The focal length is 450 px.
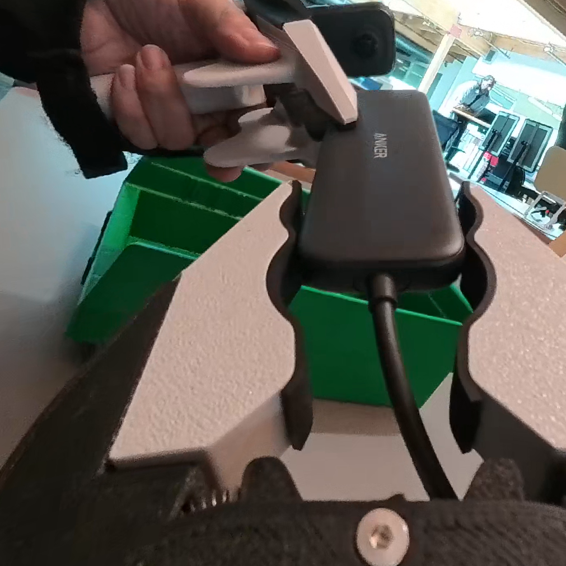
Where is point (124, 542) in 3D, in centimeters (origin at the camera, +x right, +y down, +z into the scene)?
(-1.6, 2.9, 6.2)

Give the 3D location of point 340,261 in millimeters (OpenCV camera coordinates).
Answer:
(15, -6, 105)

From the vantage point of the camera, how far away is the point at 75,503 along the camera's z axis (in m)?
0.07

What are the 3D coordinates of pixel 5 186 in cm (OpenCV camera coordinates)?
(-24.0, -9.7, 47.5)

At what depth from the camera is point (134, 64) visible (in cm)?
23.9

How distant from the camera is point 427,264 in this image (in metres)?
0.10

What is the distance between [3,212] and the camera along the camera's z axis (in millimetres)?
436

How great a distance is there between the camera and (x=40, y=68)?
0.22 meters

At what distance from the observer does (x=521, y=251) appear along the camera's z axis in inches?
3.53

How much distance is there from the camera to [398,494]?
32.3 cm

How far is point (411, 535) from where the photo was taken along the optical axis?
0.05 metres

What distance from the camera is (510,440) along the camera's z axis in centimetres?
6.5
